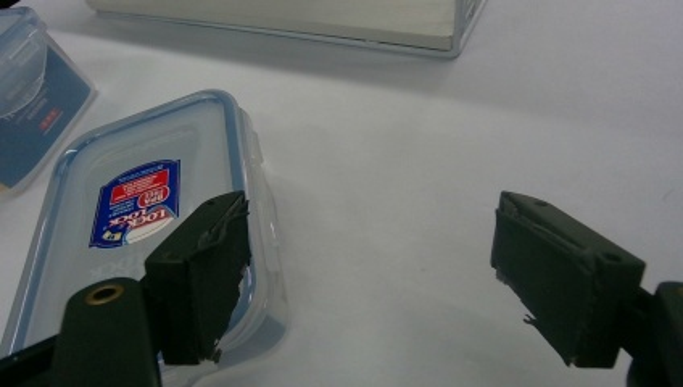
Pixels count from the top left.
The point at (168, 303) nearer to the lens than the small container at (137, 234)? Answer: yes
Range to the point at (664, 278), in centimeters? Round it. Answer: ~14 centimeters
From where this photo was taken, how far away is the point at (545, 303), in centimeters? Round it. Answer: ~8 centimeters
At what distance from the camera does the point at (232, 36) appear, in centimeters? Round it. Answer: ~30 centimeters
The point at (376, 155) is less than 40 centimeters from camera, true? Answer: yes
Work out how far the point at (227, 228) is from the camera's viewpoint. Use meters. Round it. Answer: ~0.08 meters
